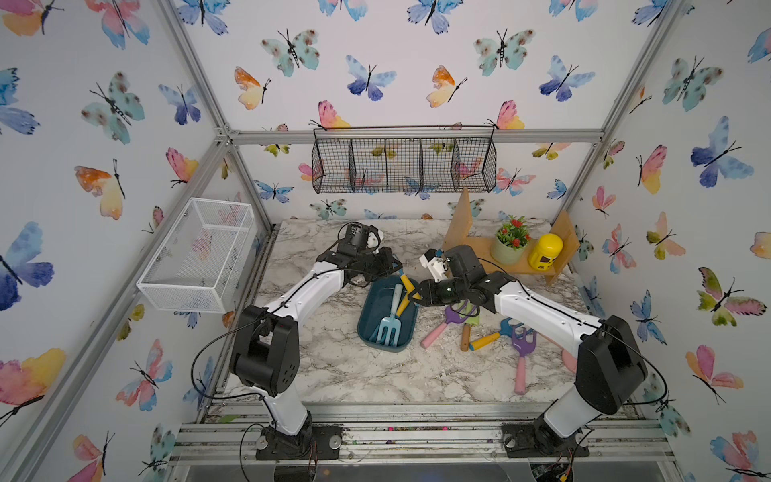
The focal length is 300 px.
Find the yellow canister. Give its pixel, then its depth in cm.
(548, 246), 92.1 cm
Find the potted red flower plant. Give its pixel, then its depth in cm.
(515, 227), 90.1 cm
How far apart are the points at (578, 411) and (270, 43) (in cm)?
108.7
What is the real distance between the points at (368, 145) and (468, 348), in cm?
69.5
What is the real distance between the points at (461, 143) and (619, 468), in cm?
95.2
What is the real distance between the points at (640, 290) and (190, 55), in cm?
132.7
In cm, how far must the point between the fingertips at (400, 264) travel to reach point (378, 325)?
21.1
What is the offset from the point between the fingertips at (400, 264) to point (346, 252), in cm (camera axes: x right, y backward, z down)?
-12.9, 17.2, -3.4
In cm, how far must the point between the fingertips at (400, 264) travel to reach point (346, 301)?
25.7
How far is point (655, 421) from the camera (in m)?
0.79
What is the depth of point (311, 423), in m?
0.68
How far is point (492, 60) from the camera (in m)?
0.82
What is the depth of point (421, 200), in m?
1.20
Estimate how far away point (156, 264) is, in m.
0.63
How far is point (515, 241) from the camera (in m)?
0.92
